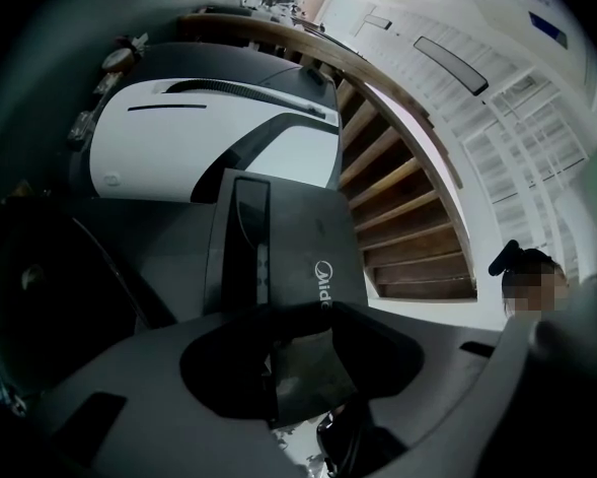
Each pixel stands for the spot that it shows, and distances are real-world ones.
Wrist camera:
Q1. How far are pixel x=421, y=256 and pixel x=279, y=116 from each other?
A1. 158 cm

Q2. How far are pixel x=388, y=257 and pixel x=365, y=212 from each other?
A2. 58 cm

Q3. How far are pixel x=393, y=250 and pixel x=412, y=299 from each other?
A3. 63 cm

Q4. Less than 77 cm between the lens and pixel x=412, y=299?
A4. No

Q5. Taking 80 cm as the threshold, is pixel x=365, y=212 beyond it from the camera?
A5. Yes

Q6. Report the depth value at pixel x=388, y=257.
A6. 159 cm

